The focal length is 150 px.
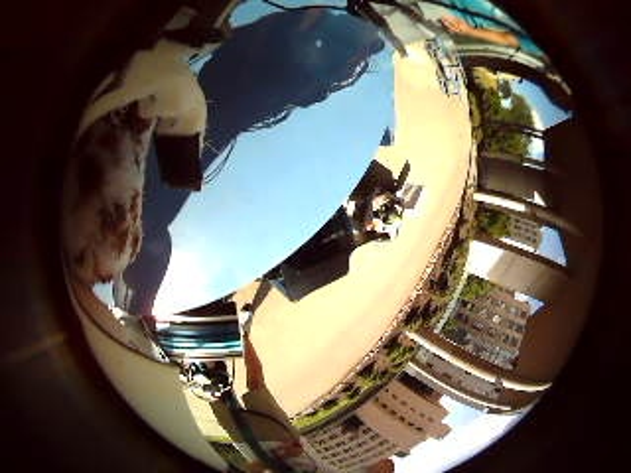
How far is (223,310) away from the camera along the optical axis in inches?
9.44

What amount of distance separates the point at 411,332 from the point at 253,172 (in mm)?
5541

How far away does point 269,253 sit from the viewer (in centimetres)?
22.2

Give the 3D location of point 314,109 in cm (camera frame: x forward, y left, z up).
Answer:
(20.3, 2.6, 17.3)

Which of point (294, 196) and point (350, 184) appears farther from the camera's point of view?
point (350, 184)

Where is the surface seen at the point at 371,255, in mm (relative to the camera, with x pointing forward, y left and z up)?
(1803, -515, -471)

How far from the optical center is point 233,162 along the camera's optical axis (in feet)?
0.531

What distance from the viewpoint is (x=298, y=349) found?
56.89 inches

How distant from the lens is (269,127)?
6.87 inches

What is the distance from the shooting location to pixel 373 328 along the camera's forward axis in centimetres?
259.7

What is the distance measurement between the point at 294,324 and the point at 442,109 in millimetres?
4754

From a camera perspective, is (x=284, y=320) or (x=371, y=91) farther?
(x=284, y=320)

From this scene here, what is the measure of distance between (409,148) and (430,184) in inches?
46.34

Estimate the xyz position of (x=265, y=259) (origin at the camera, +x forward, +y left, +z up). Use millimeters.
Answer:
(220, 104, -66)

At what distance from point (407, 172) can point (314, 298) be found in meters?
1.889

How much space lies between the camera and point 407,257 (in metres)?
2.552

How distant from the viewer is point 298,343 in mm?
1419

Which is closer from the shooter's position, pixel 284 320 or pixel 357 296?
pixel 284 320

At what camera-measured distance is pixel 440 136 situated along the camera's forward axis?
2471 mm

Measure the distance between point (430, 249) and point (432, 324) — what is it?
3.757m

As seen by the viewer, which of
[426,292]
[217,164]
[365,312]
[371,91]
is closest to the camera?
[217,164]

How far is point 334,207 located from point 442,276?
6066 mm

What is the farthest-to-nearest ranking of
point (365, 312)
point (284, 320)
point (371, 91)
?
point (365, 312) → point (284, 320) → point (371, 91)
